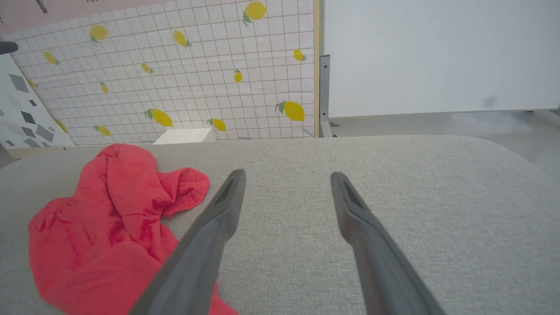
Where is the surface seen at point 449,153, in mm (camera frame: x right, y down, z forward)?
(265, -5, 334)

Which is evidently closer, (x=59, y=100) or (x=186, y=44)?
(x=186, y=44)

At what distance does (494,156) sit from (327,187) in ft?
0.896

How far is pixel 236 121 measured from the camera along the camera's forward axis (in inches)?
37.11

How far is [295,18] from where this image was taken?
700 millimetres

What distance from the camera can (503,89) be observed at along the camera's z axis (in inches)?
36.37

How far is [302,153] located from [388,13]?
791 millimetres

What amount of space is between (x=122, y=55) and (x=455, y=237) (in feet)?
3.599

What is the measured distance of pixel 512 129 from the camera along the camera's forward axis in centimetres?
102.9

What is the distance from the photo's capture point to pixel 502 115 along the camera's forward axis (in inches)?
39.10

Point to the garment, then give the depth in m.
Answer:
(101, 227), 0.228 m

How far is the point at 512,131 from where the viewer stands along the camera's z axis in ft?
3.281

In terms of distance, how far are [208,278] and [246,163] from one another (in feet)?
0.954

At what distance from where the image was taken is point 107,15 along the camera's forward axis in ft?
2.411

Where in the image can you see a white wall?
[437, 53]

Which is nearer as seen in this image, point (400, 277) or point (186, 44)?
point (400, 277)

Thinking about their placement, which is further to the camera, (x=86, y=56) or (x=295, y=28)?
(x=86, y=56)

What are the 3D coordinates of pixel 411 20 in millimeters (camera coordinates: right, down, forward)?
(501, -524, 812)

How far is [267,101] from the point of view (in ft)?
2.869
